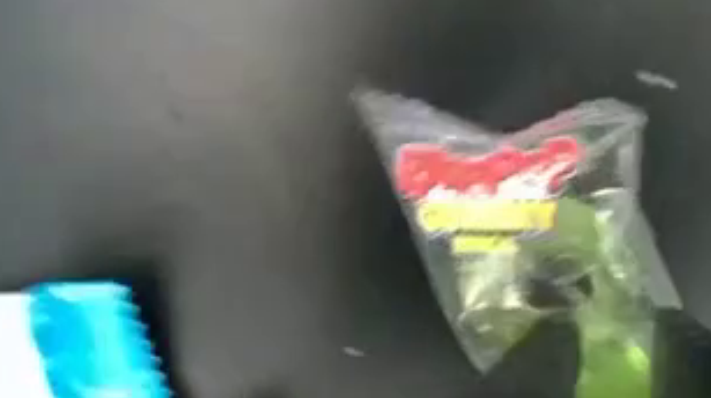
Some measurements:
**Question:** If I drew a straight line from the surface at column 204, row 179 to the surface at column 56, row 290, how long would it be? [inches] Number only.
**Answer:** 0.9

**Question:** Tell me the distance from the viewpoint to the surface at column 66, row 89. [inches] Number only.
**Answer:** 4.1

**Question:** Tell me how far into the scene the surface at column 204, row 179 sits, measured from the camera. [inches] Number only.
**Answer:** 4.1

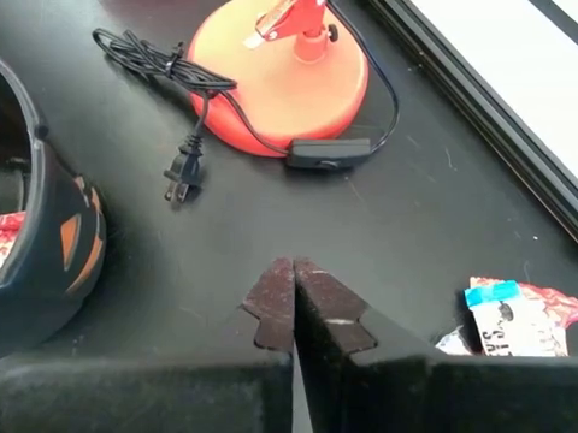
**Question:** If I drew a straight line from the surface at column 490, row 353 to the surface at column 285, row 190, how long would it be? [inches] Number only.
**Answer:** 7.0

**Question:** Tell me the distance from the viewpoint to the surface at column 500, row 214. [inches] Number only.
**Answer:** 12.5

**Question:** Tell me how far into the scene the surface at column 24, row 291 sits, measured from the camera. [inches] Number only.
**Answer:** 6.2

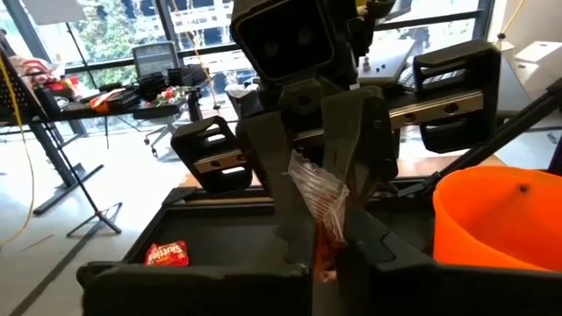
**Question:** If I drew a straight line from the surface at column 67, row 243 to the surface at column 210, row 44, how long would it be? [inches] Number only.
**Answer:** 90.2

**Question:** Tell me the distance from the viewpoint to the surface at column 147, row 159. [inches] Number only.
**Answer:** 111.4

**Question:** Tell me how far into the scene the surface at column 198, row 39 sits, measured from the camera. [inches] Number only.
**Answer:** 121.2

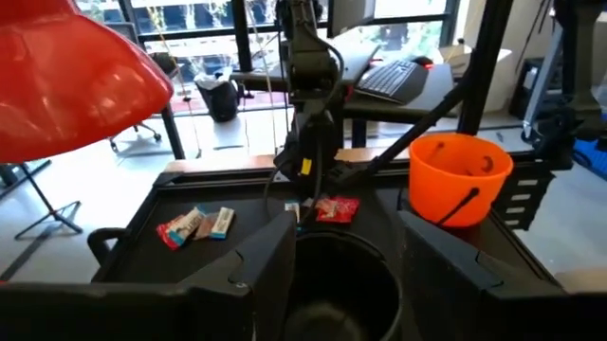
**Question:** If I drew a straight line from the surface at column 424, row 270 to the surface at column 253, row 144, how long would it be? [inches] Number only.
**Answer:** 107.6

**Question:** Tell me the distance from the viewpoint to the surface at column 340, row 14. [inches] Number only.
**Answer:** 34.4

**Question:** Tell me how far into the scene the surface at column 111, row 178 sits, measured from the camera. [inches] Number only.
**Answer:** 94.9

